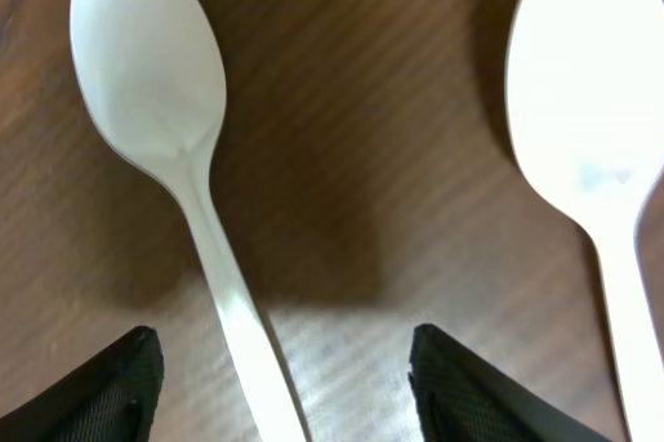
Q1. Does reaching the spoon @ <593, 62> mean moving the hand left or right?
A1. right

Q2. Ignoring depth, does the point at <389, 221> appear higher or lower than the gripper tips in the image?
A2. higher

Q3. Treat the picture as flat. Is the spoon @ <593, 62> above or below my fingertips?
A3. above

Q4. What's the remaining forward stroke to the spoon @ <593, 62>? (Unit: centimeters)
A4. 3.4 cm

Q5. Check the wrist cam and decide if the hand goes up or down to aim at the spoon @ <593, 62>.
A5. up

